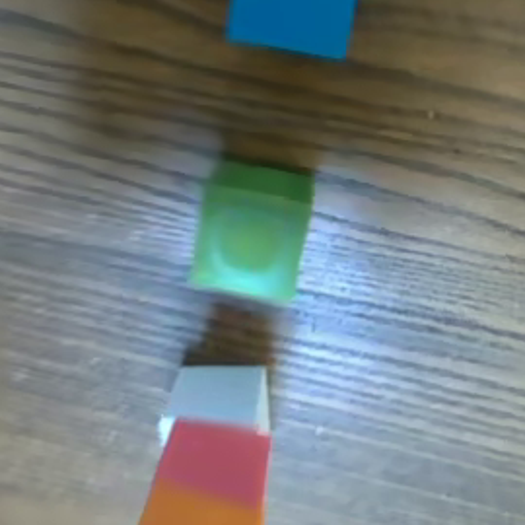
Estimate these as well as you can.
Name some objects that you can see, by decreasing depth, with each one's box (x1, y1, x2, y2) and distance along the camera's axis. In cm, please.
- white block: [159, 366, 270, 445], 17.4 cm
- green cube: [191, 161, 313, 303], 14.7 cm
- red and orange block: [140, 418, 272, 525], 14.6 cm

